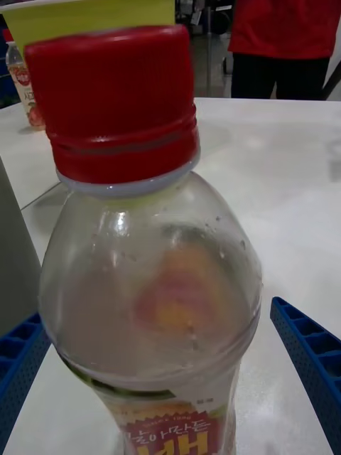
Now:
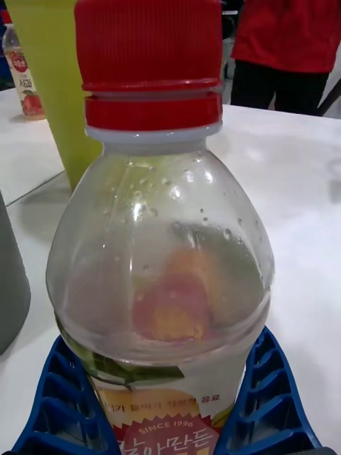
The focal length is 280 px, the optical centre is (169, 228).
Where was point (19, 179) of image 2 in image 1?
[30, 185]
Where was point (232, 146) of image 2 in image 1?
[232, 137]
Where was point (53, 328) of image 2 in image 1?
hidden
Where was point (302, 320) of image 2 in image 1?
[303, 293]
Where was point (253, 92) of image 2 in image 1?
[253, 84]
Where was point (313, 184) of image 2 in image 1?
[313, 166]
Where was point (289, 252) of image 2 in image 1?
[289, 232]
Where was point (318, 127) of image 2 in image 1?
[318, 111]
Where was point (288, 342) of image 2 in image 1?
hidden
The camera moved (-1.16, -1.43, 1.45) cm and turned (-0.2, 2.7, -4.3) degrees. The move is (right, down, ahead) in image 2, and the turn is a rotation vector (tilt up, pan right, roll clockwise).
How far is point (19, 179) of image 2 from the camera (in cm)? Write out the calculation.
Match in image 1: (30, 185)
Lens distortion: small
With the camera's turn undone = (30, 185) rotated by (0.2, -2.7, 4.3) degrees = (17, 172)
Shift in y = 172 − 179 = -7 px, too small to triangulate
Depth ≈ 44.1 cm
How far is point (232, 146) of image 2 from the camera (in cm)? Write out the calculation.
Match in image 1: (232, 137)
Lens distortion: small
With the camera's turn undone = (232, 137) rotated by (0.2, -2.7, 4.3) degrees = (225, 141)
Shift in x = 225 − 232 = -7 px, too small to triangulate
Depth ≈ 54.7 cm
